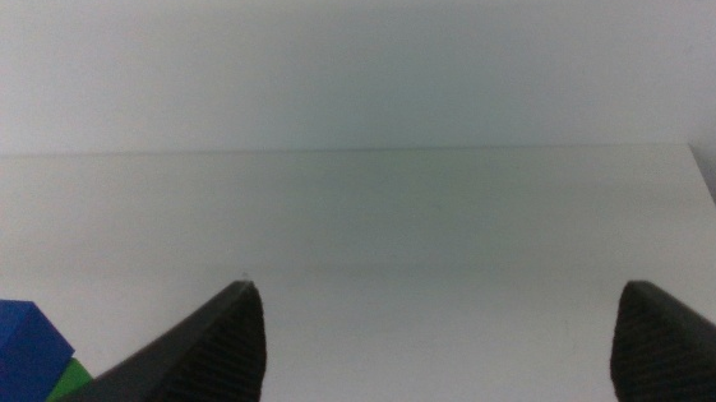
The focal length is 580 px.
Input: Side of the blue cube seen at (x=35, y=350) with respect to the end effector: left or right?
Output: left
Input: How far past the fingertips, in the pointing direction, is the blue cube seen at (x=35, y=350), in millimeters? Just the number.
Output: 184
